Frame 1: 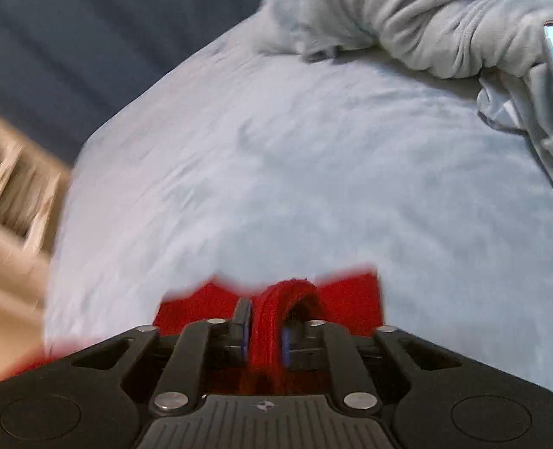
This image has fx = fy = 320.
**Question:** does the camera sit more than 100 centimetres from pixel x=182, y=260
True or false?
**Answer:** false

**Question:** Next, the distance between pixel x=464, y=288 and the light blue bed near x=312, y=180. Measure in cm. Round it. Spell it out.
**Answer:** twenty-six centimetres

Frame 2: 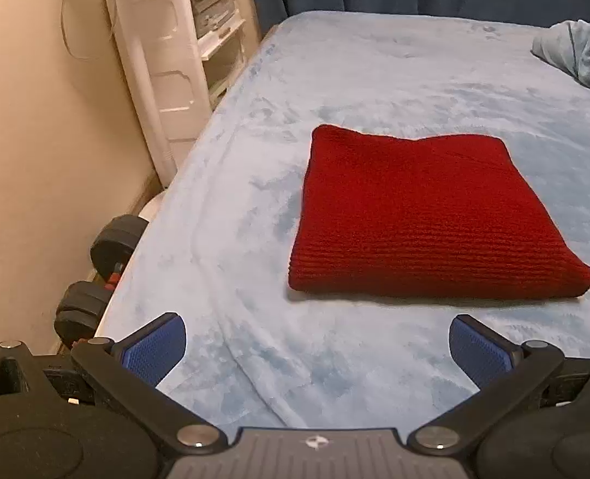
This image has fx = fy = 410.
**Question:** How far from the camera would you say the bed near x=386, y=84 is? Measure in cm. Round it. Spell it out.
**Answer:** eighty-one centimetres

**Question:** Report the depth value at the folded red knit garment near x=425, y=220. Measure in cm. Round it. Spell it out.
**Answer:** thirty-eight centimetres

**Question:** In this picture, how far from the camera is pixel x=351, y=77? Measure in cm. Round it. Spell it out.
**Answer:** eighty-five centimetres

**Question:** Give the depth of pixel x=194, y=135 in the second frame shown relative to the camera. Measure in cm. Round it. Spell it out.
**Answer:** one hundred twenty-two centimetres

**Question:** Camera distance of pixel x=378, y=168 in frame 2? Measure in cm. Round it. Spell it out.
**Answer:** forty-five centimetres

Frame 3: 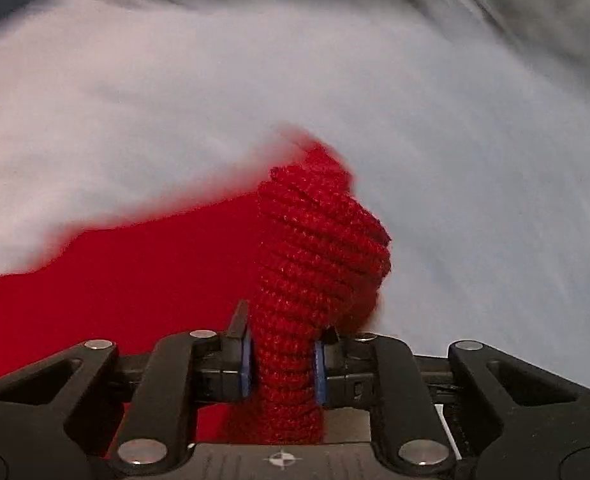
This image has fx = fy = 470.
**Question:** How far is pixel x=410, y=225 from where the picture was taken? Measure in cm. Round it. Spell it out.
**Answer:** thirty-one centimetres

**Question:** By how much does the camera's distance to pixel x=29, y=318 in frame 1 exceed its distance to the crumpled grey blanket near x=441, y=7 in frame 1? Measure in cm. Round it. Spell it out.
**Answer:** fifty-one centimetres

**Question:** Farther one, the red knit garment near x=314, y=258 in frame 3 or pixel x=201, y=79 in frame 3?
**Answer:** pixel x=201, y=79 in frame 3

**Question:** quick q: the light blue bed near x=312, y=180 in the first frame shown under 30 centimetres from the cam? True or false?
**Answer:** false

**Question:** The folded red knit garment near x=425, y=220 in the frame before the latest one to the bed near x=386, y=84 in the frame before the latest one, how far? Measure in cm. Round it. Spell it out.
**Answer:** fifty-four centimetres

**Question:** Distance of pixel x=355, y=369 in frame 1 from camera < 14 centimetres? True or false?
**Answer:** true

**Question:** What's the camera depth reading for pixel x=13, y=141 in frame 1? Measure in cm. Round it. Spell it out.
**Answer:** ninety-nine centimetres

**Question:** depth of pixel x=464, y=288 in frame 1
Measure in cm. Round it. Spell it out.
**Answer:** twenty-eight centimetres

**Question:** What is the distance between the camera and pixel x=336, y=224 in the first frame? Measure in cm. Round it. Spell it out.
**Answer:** forty centimetres

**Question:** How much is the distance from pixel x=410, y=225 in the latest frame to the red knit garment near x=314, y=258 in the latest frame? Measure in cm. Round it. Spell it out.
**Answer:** twenty-two centimetres

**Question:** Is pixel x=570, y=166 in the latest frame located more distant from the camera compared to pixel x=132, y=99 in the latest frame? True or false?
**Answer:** false

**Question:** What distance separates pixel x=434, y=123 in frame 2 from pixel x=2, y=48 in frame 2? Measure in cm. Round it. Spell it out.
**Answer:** eighty-nine centimetres

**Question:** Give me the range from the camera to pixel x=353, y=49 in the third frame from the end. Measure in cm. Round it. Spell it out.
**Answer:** fifty-nine centimetres

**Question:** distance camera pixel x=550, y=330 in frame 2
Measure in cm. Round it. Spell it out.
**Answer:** thirty-five centimetres

